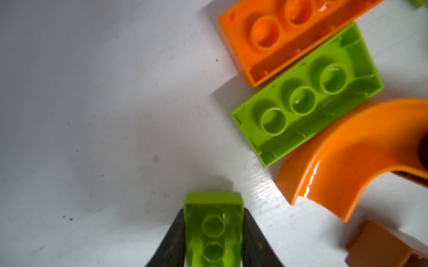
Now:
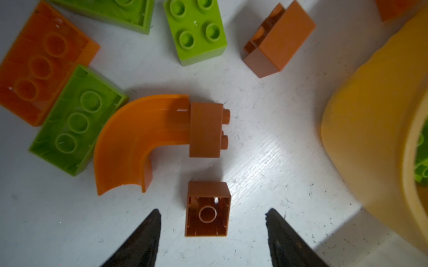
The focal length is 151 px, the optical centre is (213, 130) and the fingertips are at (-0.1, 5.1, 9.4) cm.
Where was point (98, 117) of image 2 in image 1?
[329, 102]
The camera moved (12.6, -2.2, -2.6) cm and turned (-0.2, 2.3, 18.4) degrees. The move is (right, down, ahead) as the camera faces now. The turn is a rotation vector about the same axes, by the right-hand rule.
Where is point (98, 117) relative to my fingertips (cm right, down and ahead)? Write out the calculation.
In image 1: (329, 102)
Lens distortion: small
With the camera's turn undone = (329, 102) rotated by (0.2, -2.3, -18.4) degrees = (306, 69)
Disparity in x = 306 - 98 = 208 px
Pixels from centre = 306 - 213 = 93 px
Depth = (focal length × move right - pixels from centre × move ahead) / disparity = (151 × 12.6 - 93 × (-2.6)) / 208 = (1902.6 - (-241.8)) / 208 = 2144.4 / 208 = 10.3 cm
Right of the camera = (x - centre x) × depth / focal length = (98 - 213) × 10.3 / 151 = -7.8 cm
Down from the camera = (y - centre y) × depth / focal length = (117 - 130) × 10.3 / 151 = -0.9 cm
From the fingertips = (right, down, depth) - fingertips = (-7.8, -0.9, 10.3) - (-0.1, 5.1, 9.4) = (-7.7, -6.0, 0.9) cm
Between the fingers? no
